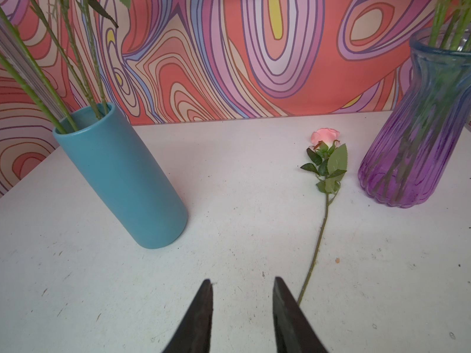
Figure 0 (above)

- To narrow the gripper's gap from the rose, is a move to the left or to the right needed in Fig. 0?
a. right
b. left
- a. right
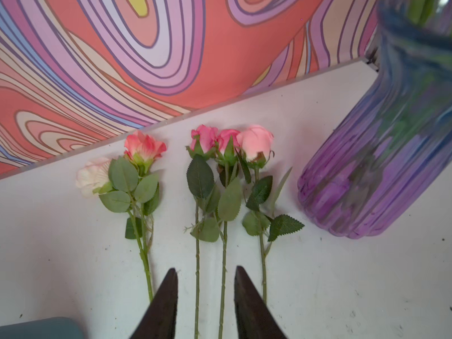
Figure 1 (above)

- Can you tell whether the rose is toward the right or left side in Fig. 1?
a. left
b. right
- a. left
